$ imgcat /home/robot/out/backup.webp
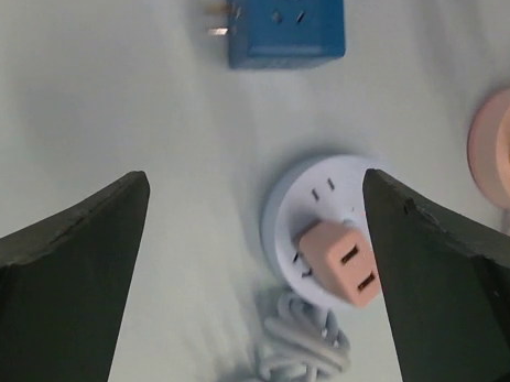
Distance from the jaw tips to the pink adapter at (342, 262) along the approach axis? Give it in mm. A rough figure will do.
11 millimeters
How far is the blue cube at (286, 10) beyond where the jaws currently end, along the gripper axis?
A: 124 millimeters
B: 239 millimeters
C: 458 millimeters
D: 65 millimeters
A
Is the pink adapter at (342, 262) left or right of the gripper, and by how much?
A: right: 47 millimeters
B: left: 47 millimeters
A
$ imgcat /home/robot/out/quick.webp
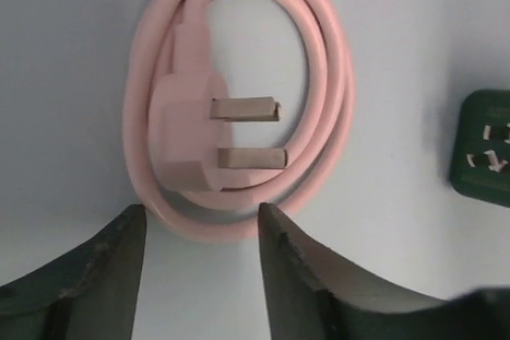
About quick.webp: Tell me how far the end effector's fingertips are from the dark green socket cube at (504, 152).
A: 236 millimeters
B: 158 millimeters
B
